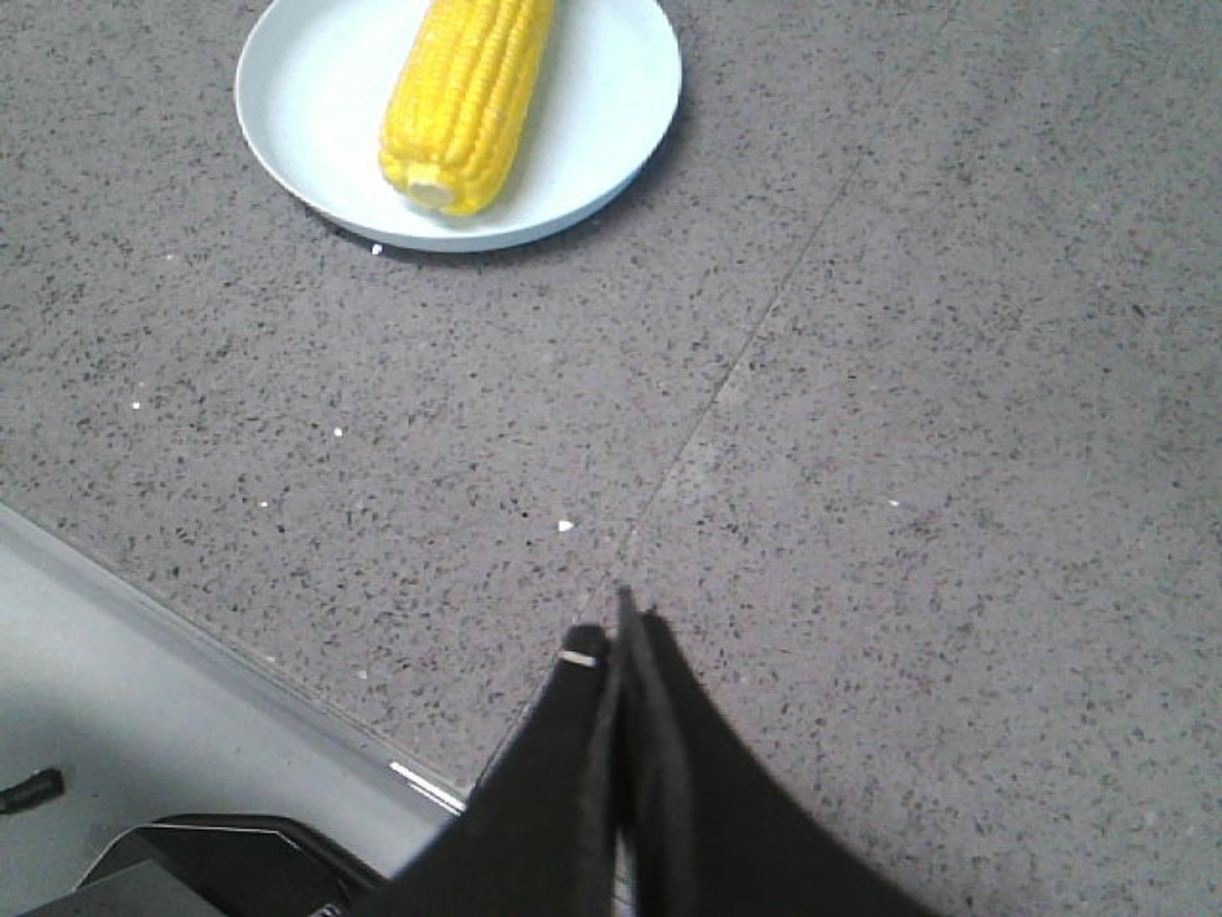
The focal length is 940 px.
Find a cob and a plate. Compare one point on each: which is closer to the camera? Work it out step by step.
Cob: pixel (461, 100), depth ≈ 35.0 cm
Plate: pixel (319, 62), depth ≈ 41.7 cm
Comparison: 35.0 < 41.7
Closer: cob
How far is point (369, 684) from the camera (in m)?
0.292
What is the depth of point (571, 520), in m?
0.320
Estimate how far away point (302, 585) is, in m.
0.307
